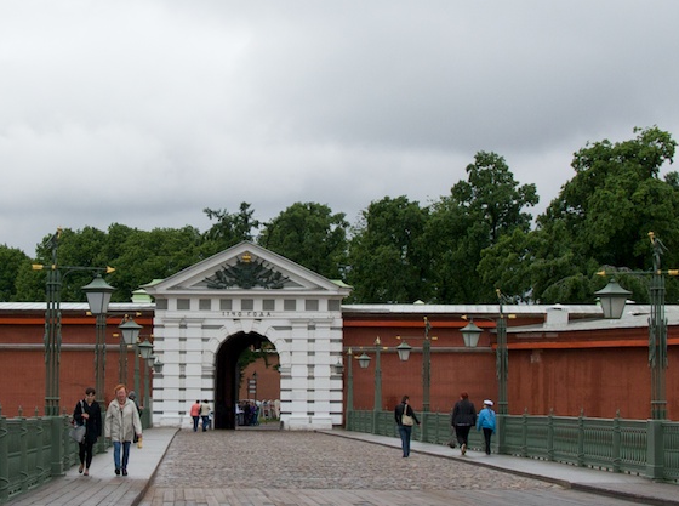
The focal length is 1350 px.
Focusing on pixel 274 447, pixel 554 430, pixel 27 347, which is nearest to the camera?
pixel 554 430

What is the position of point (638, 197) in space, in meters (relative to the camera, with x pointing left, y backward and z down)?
(-13.31, -61.50, -2.48)

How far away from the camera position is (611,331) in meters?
48.1

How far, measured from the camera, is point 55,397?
1009 inches

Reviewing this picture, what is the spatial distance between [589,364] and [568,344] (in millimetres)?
2040

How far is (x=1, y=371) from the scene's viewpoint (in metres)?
56.4

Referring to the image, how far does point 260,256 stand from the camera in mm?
60557

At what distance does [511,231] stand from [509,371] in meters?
20.7

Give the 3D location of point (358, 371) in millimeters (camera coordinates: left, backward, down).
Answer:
(-846, -61549, 5392)

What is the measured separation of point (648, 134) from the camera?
6471 cm

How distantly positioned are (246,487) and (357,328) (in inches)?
1510

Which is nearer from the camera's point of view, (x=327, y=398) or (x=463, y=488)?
(x=463, y=488)

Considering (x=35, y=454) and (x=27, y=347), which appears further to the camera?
(x=27, y=347)

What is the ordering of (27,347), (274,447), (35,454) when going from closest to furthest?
(35,454)
(274,447)
(27,347)

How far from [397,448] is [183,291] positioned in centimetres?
2391

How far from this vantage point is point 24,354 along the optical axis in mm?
56610

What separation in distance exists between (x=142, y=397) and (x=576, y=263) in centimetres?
2102

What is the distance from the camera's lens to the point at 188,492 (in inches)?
856

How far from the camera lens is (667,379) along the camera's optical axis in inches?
1763

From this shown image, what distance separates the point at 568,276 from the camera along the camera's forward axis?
63.1 m

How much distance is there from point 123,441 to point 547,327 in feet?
108

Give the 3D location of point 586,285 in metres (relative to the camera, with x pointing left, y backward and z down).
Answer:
(-11.12, -62.02, 1.49)
